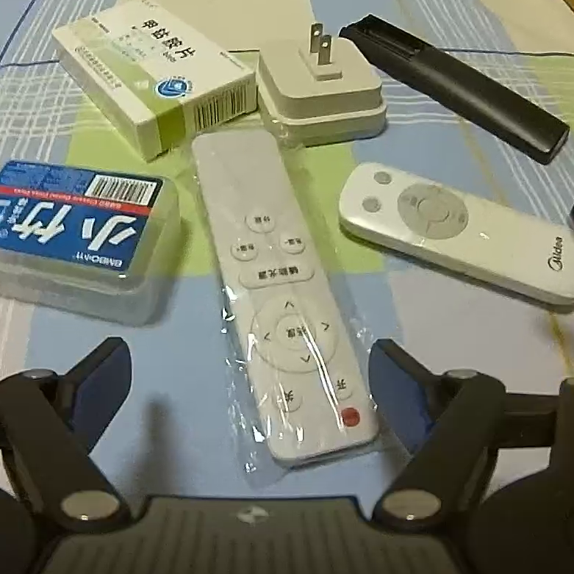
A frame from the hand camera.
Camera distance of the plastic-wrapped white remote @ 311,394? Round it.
18 cm.

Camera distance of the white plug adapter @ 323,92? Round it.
26 cm.

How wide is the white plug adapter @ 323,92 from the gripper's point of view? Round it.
6 cm.

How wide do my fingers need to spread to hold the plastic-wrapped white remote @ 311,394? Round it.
4 cm.

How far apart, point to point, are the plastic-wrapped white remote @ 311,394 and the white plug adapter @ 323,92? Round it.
15 cm.

